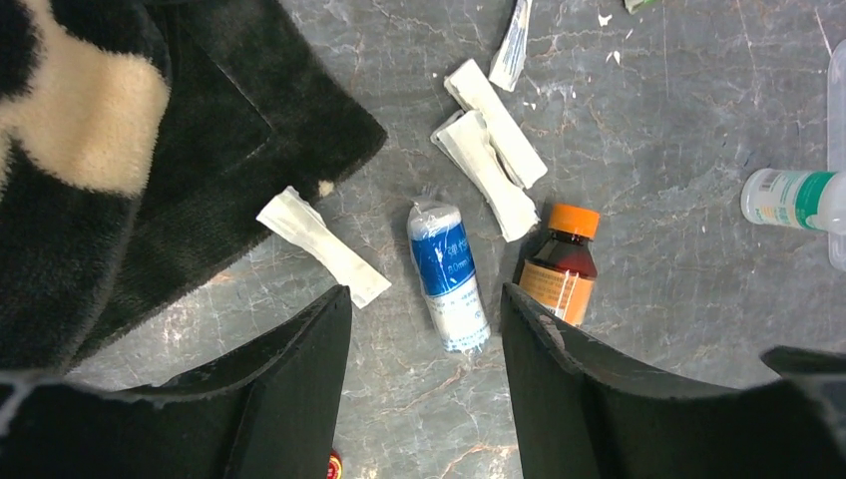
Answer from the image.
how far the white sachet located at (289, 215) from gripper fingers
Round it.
4 inches
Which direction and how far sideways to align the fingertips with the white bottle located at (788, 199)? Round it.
Right: 11 inches
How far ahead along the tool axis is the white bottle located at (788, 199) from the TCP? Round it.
6 inches
